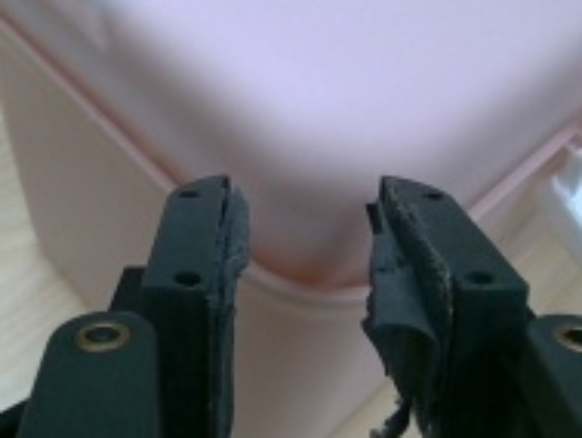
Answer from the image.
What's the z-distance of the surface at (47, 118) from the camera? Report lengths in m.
around 0.182 meters
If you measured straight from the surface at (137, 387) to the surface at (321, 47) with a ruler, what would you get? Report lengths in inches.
around 3.8 inches
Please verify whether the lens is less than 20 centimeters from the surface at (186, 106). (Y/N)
Y
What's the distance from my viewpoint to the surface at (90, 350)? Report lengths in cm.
around 6.8 centimeters
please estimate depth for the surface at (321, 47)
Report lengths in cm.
around 14.1 centimeters
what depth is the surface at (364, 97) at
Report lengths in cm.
around 13.2 centimeters
